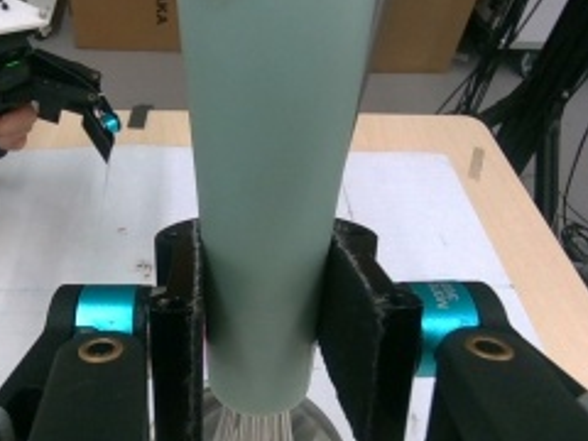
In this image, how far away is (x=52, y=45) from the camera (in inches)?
76.51

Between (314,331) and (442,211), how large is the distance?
1.614ft

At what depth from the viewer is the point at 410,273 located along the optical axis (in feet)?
1.659

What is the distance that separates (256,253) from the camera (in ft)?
0.288

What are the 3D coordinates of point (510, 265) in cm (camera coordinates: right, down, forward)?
(20.0, 4.4, 54.0)

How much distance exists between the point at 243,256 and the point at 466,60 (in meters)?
2.365

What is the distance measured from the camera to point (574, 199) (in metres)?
1.689

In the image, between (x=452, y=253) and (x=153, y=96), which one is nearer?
(x=452, y=253)

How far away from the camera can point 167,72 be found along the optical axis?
1898 millimetres

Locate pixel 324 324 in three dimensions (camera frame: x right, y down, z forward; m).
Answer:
(0.005, 0.020, 0.101)

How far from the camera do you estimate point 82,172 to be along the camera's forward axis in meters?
0.537

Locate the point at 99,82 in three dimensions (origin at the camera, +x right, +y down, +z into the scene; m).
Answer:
(-0.151, -0.108, 0.399)

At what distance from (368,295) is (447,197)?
53.2cm

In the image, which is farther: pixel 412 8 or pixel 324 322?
pixel 412 8

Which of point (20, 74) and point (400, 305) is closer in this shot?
point (400, 305)

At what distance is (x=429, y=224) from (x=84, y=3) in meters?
1.736

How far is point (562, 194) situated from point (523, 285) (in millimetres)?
1303

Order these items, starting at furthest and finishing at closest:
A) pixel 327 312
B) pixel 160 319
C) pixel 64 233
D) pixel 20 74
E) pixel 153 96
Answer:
pixel 153 96
pixel 64 233
pixel 20 74
pixel 327 312
pixel 160 319

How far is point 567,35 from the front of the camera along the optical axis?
121.7 centimetres

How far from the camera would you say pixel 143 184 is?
53.6 centimetres

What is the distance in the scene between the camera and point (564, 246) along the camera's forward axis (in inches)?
59.53

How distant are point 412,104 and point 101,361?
79.22 inches

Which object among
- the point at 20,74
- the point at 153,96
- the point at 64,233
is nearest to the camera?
the point at 20,74
